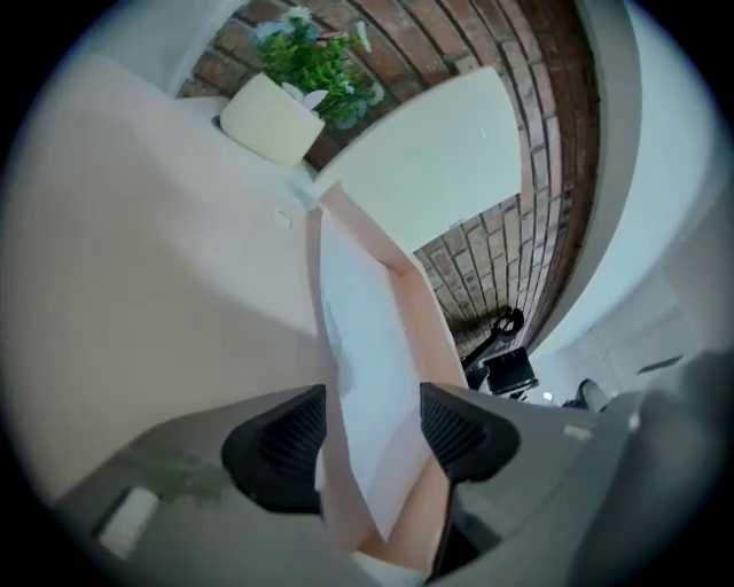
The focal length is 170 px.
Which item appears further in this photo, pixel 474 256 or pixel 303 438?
pixel 474 256

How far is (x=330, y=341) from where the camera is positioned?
0.13 m

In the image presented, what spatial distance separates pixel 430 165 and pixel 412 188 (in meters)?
0.05

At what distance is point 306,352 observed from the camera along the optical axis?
112 millimetres

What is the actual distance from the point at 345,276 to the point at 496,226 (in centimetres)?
46.5

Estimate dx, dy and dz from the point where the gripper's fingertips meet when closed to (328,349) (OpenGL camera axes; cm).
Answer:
(-4.1, 1.2, -1.8)

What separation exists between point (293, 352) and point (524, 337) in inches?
82.87

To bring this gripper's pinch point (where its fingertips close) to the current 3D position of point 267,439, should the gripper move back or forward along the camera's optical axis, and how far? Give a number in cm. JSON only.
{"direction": "back", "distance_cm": 6.9}

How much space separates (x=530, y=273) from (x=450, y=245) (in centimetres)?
47.8

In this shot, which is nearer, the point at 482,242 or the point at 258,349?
the point at 258,349

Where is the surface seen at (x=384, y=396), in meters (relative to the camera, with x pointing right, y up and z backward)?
(0.013, -0.096, -0.152)

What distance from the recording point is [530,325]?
111.8 cm

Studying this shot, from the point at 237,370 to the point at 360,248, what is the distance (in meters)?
0.20

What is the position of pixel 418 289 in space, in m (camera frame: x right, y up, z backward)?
(0.074, 0.011, -0.271)

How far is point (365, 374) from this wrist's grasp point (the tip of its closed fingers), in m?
0.04

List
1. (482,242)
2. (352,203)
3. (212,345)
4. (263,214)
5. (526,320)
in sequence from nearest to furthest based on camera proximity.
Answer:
(212,345) < (263,214) < (352,203) < (482,242) < (526,320)

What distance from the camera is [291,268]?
13.3cm

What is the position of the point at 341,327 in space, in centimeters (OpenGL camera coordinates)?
(-2.7, -2.8, -15.0)

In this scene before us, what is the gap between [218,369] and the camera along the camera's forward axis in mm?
65

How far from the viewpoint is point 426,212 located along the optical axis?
293 mm

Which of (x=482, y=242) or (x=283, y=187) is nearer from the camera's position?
(x=283, y=187)

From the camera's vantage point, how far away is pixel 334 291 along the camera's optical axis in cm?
16.2

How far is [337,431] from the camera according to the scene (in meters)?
0.11

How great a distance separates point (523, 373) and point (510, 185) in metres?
1.82

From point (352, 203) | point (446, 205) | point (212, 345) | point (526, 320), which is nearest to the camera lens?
point (212, 345)

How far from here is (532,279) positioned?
0.62m

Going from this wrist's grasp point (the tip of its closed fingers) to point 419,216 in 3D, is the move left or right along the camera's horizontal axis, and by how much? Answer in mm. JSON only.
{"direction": "right", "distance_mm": 80}
